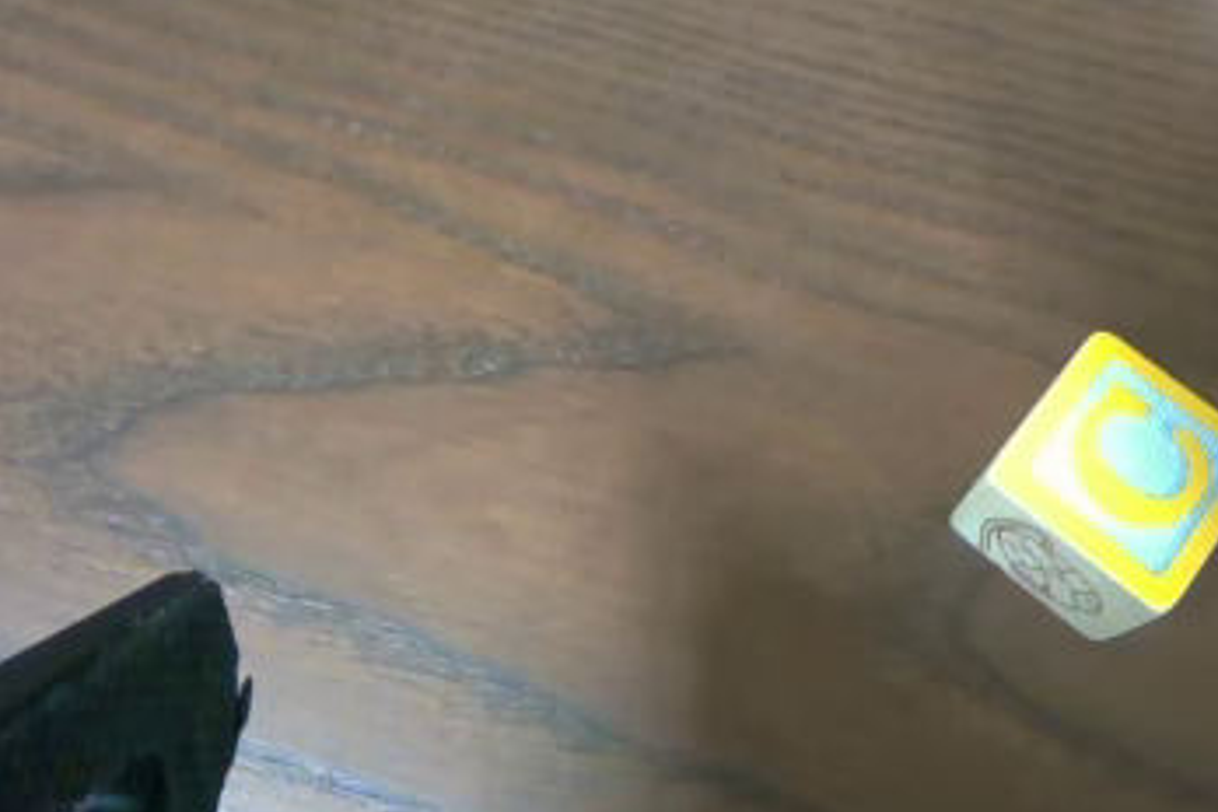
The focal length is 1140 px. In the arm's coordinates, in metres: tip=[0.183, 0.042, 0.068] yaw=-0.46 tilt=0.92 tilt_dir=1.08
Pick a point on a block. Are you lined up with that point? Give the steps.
Block: at (1097, 512)
Going straight down, the gripper lands at: (749, 741)
Error right in the picture ~ 0.046 m
Error up in the picture ~ 0.026 m
Picture right, in the arm's axes = (cos(yaw), sin(yaw)) = (cos(-0.46), sin(-0.46)) = (0.896, -0.444)
Picture up, in the arm's axes = (-sin(yaw), cos(yaw)) = (0.444, 0.896)
Move = error right * picture right + error up * picture up = 0.046 * (0.896, -0.444) + 0.026 * (0.444, 0.896) = (0.053, 0.003) m
New position = tip + move = (0.183, 0.042) + (0.053, 0.003) = (0.236, 0.045) m
Length of the move = sqrt(0.053**2 + 0.003**2) = 0.053 m
Lined up (within 0.02 m)? 0.053 >= 0.02, so no
